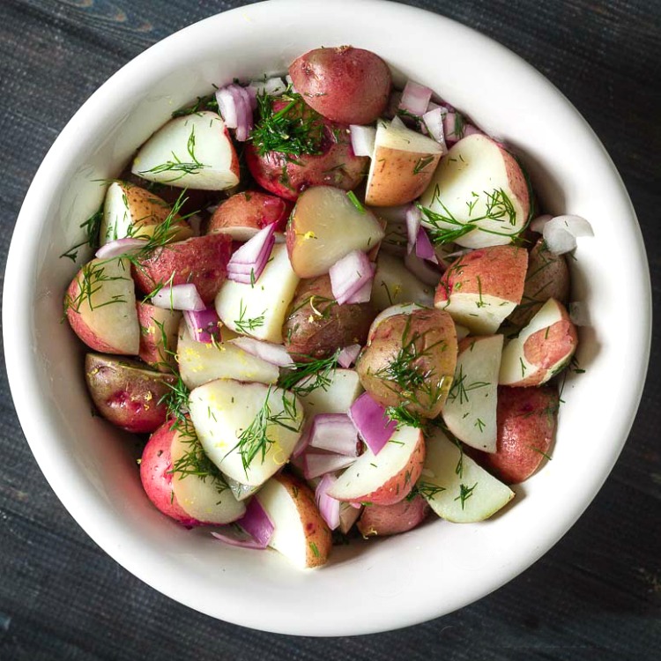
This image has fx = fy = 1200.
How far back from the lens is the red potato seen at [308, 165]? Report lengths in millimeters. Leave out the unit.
459
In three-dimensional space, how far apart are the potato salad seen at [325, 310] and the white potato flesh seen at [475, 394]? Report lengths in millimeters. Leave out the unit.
65
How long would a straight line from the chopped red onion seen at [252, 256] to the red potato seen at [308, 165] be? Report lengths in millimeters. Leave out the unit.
41
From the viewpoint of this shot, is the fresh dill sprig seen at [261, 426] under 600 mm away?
yes
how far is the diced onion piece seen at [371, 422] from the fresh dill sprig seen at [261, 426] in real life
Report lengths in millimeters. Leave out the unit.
42
